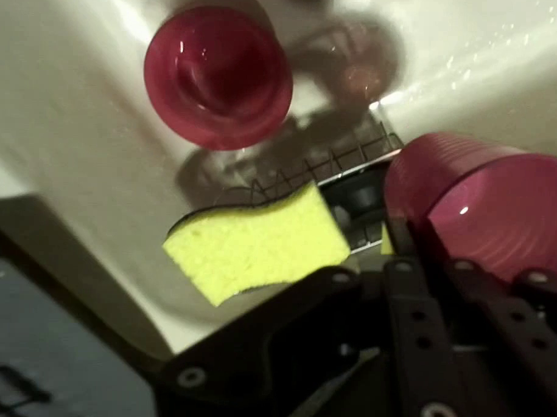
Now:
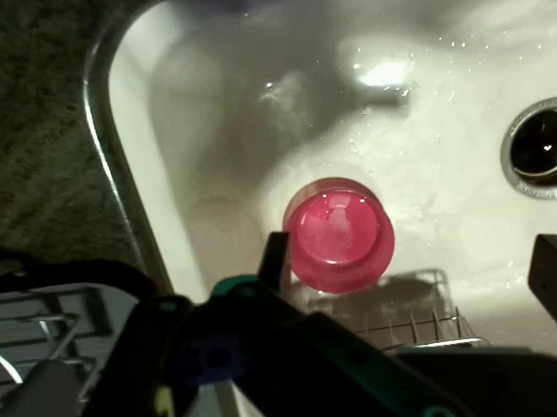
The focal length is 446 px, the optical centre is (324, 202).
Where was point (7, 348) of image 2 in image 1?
out of view
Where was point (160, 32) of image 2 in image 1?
out of view
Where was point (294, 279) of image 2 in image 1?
[189, 147]
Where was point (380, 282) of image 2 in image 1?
[300, 124]
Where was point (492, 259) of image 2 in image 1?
[427, 58]
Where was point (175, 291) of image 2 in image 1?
out of view
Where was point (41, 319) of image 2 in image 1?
out of view
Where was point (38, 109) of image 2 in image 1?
out of view
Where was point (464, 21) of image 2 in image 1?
out of view
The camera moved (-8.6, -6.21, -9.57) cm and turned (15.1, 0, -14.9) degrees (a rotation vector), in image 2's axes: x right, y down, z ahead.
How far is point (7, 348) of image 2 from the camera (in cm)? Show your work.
Match in image 1: out of view, so can't triangulate
Depth ≈ 30.7 cm
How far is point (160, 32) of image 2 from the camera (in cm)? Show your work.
Match in image 1: out of view, so can't triangulate
Depth ≈ 29.5 cm
